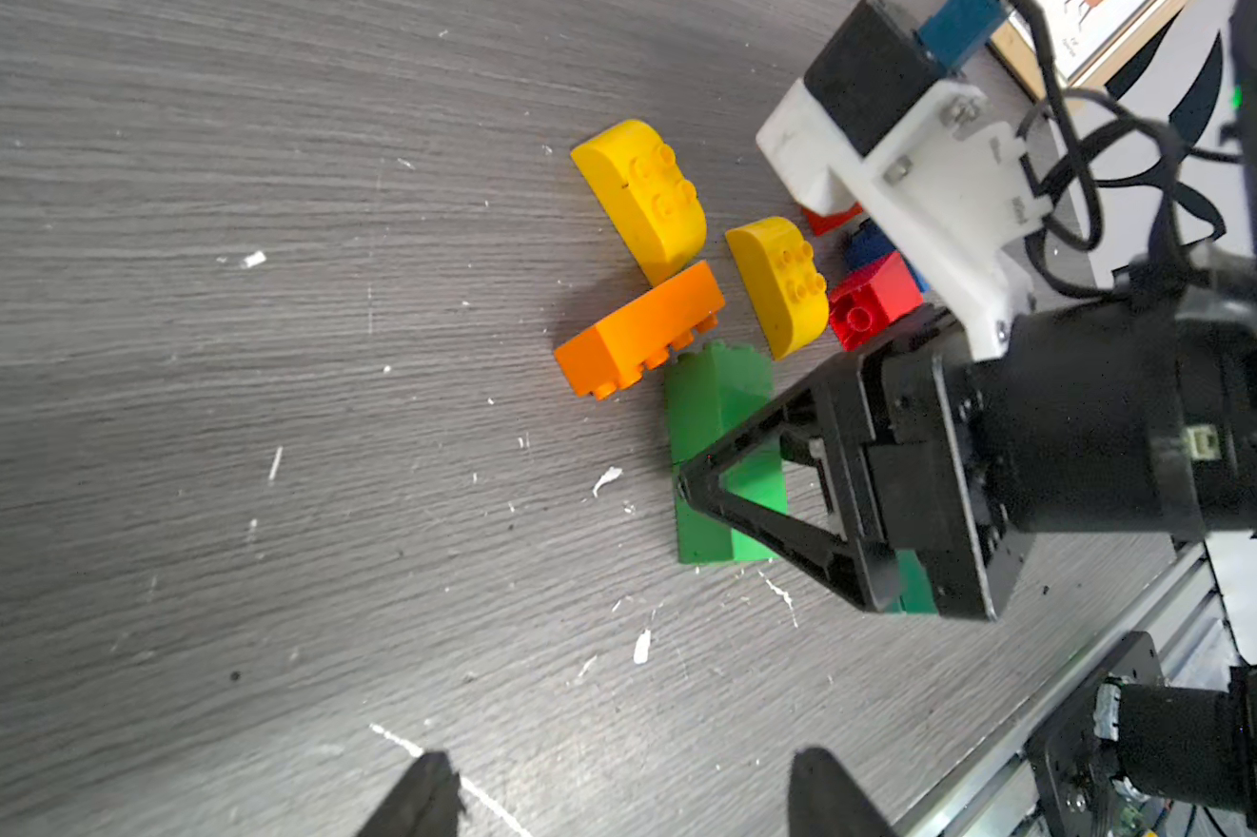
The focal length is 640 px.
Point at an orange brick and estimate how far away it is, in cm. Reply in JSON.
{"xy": [630, 341], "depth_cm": 23.0}
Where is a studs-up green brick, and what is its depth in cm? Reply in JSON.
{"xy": [719, 381], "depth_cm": 24.3}
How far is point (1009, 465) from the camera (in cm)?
16.2
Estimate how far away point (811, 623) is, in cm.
29.1
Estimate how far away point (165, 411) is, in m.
0.168
